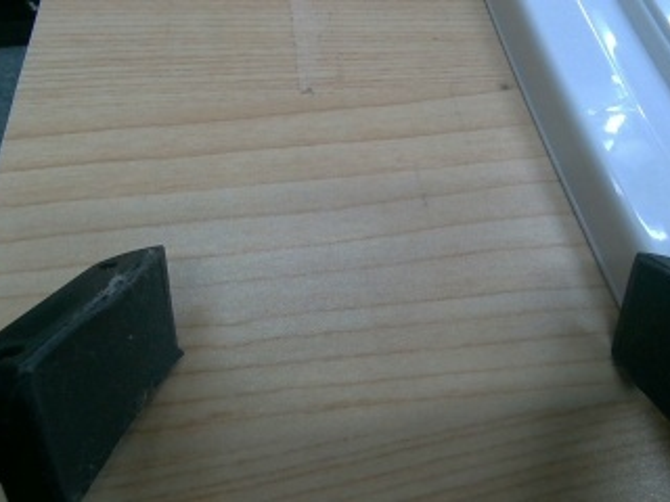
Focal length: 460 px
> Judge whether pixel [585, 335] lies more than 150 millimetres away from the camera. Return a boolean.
false
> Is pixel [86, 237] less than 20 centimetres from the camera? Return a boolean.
true
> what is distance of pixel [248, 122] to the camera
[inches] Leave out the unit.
5.0
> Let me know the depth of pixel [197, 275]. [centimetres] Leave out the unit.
10.7
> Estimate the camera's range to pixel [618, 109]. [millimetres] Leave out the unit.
119
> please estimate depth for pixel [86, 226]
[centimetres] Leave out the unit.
11.3
